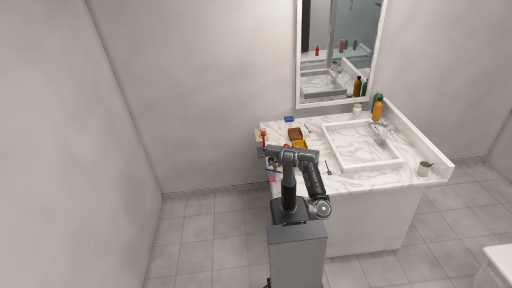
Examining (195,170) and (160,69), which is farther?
(195,170)

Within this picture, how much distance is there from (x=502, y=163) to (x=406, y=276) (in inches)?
69.04

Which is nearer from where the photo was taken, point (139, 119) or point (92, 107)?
point (92, 107)

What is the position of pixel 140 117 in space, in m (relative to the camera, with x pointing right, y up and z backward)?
(-0.988, 0.227, -2.399)

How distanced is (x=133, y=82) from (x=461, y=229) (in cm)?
302.9

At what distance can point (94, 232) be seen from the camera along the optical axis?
5.464 feet

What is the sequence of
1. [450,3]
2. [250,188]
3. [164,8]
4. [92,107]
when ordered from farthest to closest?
[250,188] > [450,3] > [164,8] > [92,107]

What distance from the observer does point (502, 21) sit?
7.218ft

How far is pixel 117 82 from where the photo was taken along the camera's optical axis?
220.0cm

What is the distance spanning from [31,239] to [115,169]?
0.851 metres

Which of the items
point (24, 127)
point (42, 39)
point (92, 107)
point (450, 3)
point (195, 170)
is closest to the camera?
point (24, 127)

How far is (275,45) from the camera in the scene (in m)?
2.145

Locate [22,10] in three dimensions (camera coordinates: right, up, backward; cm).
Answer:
(-107.6, 61.5, -129.3)

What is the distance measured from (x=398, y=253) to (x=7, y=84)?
273.7 cm

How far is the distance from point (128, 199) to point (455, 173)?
3218mm

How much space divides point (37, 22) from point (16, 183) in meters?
0.801

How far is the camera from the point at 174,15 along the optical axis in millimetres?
1957

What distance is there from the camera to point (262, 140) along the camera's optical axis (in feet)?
7.172

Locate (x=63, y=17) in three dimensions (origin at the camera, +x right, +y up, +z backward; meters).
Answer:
(-1.098, 0.722, -1.601)

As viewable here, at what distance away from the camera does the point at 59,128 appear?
4.781 feet

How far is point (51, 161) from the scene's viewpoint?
1.371 metres

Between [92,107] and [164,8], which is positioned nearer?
[92,107]

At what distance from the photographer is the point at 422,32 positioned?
7.192ft
